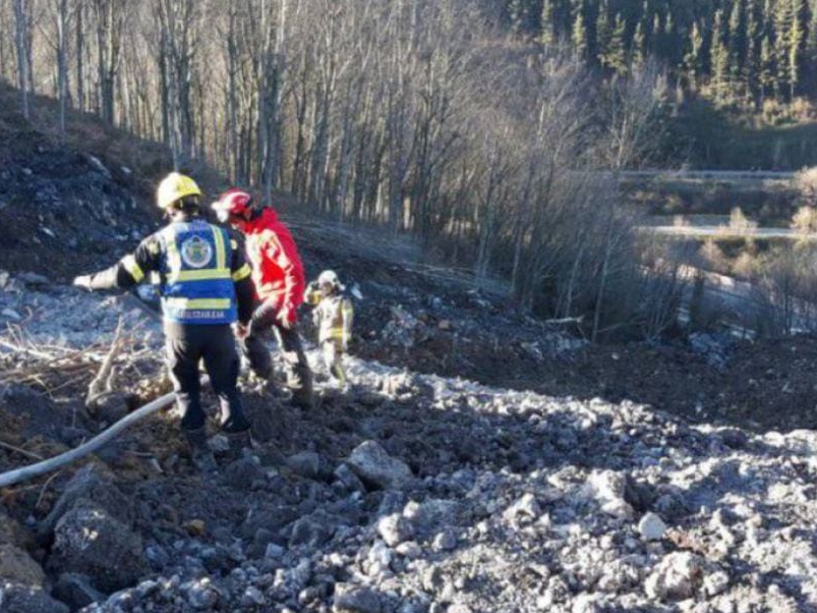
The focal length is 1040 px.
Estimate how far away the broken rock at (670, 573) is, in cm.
494.1
